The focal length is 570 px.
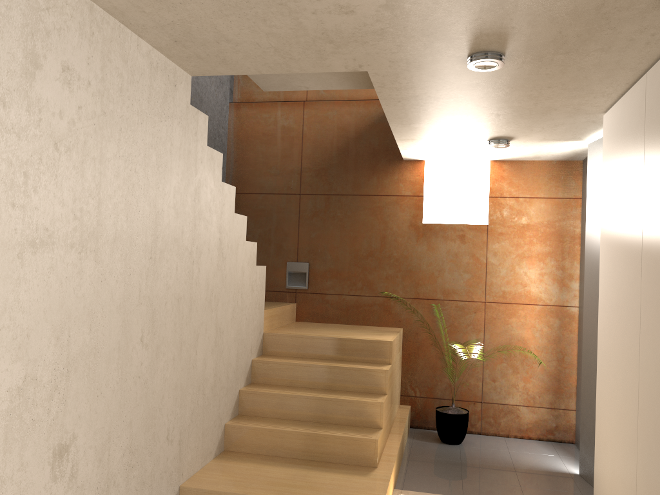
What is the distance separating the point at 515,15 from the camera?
2.30 metres

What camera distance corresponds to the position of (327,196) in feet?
18.4

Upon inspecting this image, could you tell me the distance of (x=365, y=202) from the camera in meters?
5.52

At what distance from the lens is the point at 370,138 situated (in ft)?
18.2

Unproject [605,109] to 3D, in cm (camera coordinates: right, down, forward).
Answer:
(171, -85, 355)

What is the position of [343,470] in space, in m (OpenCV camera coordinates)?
(0.08, 1.40, 3.59)

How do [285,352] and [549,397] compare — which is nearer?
[285,352]

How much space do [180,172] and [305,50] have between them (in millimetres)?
960

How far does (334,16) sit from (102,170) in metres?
1.17

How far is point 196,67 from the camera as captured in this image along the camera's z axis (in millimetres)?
3070

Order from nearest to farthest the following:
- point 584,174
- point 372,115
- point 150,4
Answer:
point 150,4 < point 584,174 < point 372,115

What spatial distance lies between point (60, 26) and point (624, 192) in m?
2.85

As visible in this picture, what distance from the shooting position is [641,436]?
2722 mm

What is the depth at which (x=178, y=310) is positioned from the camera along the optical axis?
3159 mm

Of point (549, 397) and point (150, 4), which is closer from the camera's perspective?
point (150, 4)

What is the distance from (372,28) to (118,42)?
112 centimetres

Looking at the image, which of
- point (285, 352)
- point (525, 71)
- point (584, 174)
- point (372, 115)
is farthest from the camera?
point (372, 115)

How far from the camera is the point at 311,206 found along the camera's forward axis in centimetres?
563

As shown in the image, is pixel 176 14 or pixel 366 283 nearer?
pixel 176 14

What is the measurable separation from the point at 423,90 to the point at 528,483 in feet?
9.32

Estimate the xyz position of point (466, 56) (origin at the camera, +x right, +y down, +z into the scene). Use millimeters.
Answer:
(657, -921, 2756)

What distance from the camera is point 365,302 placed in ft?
18.0

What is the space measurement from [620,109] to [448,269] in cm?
237
